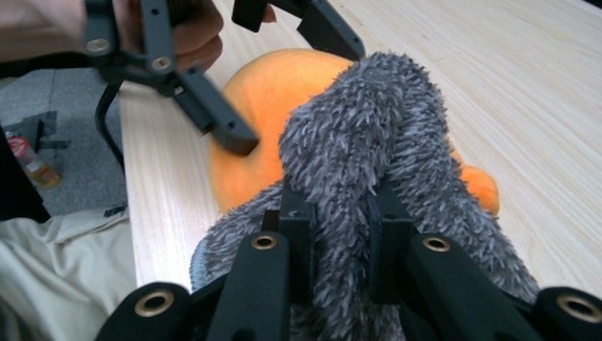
**What's nearer the camera in this picture, the spot at pixel 474,80 or the spot at pixel 340,294?**
the spot at pixel 340,294

**By what amount is the spot at pixel 253,147 deeper than the spot at pixel 337,196 in mm?**
approx. 42 mm

**If I'm looking through this camera, how far away is the spot at pixel 88,145 in mm?**
approx. 1178 mm

